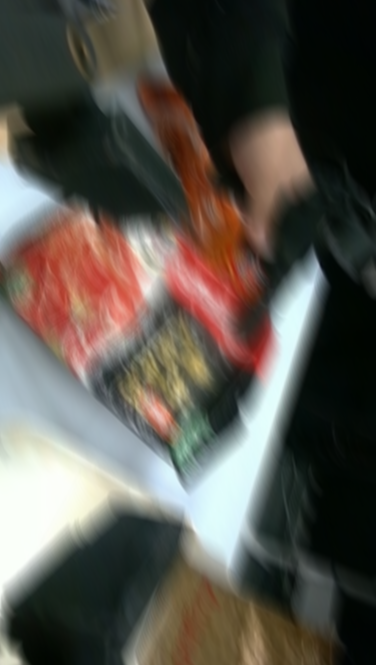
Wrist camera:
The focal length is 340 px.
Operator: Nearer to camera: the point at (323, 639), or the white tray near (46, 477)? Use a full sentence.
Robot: Between the point at (323, 639) and the white tray near (46, 477), the one more in the foreground is the point at (323, 639).
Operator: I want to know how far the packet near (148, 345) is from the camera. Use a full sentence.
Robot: The depth of the packet near (148, 345) is 25.2 centimeters.
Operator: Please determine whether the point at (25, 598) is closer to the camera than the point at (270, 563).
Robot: Yes
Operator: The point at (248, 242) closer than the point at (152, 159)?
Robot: No
